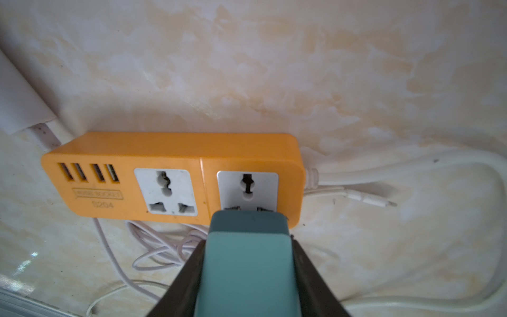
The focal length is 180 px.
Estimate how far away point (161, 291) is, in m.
0.219
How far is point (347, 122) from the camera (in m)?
0.105
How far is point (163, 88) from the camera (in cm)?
10.6
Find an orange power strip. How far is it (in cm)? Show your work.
Position in the image: (176, 176)
Endpoints: (47, 174), (304, 181)
Span in the image = sqrt((304 - 47)^2 + (181 - 174)^2) = 257 px
True span ≈ 15.3 cm
Distance from the camera = focal length * true span / span in the image = 180 * 15.3 / 257 = 10.7 cm
